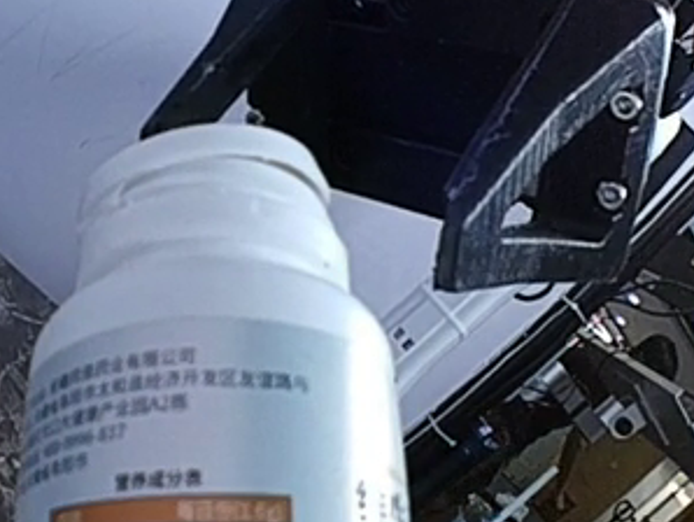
From where the camera is, is point <327, 360> the more distant one compared to point <189, 19>? Answer in JSON.
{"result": false}
Depth reading at point <620, 217>? [mm] No need to be exact. Answer in JSON.
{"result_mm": 173}
I'd like the distance from the camera to point <529, 166>. [mm] No need to be exact. Answer in JSON.
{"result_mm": 139}
If I drew a straight line from point <632, 43> to point <529, 166>, how long would it be? [mm] No need to be exact. Answer in JSON.
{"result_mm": 41}
Point <632, 43> vs point <166, 394>, which is nearer the lens? Answer in JSON.
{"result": "point <166, 394>"}
